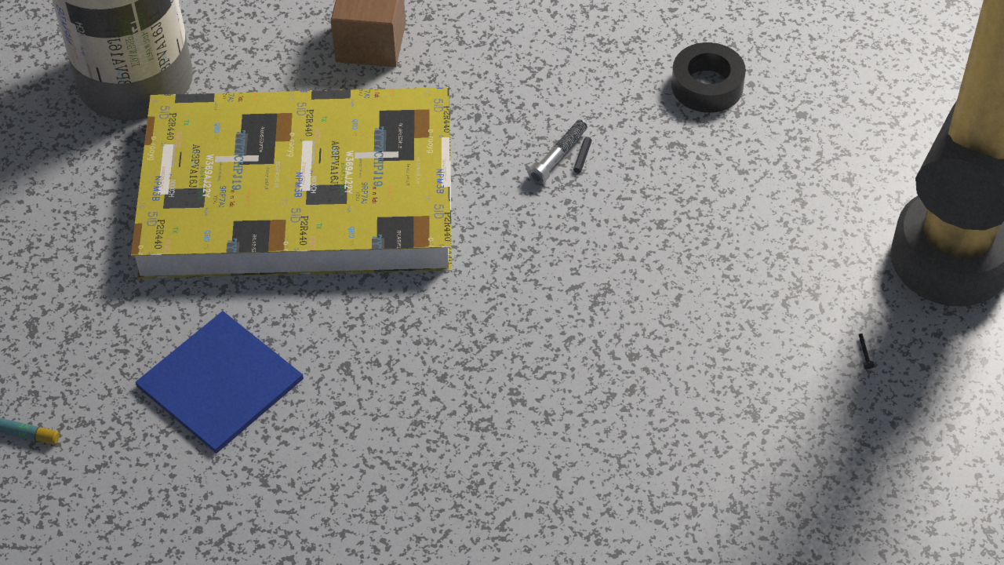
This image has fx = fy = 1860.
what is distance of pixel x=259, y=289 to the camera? roughly 129cm
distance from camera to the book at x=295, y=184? roughly 131cm
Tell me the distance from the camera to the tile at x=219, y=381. roughly 124cm
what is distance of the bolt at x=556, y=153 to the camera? roughly 135cm
